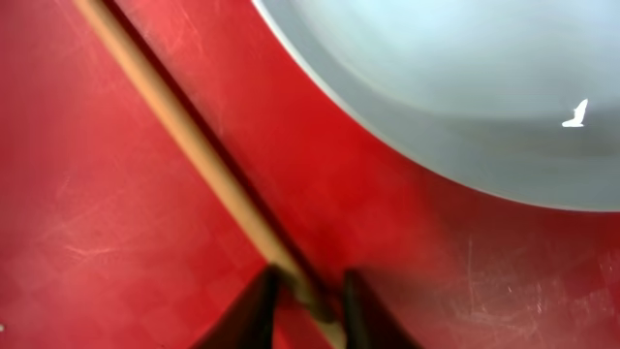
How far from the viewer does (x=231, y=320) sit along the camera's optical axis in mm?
64

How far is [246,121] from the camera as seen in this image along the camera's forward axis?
87 millimetres

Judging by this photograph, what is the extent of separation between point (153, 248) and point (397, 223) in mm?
75

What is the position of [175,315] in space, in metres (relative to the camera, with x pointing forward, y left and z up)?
(0.102, 0.044, -0.046)

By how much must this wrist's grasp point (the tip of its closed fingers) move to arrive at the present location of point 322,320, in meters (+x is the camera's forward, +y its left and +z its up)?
(0.002, -0.004, -0.011)

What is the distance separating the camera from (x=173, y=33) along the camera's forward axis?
81 mm

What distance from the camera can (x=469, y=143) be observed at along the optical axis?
3.45 inches

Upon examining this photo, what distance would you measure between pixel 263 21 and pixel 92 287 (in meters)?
0.10

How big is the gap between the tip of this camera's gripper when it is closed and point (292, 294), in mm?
6

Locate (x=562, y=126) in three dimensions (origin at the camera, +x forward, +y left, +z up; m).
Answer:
(0.088, -0.071, 0.014)

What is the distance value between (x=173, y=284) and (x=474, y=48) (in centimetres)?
11.2

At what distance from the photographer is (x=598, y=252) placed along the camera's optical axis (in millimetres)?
101

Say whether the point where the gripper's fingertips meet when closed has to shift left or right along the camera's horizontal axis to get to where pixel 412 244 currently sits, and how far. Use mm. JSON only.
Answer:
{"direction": "right", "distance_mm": 32}

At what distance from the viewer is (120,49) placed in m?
0.08

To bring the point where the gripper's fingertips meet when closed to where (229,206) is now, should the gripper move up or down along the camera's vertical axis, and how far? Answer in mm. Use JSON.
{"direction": "up", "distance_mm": 25}

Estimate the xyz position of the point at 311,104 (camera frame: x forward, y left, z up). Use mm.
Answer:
(87, 0, 20)

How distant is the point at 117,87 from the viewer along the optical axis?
8.4 centimetres

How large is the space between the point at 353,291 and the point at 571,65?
8.5 cm

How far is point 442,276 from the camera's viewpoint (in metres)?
0.10

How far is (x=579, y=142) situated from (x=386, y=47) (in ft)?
0.20

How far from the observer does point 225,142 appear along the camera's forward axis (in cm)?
8.8

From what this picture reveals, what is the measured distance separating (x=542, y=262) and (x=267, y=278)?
88 millimetres
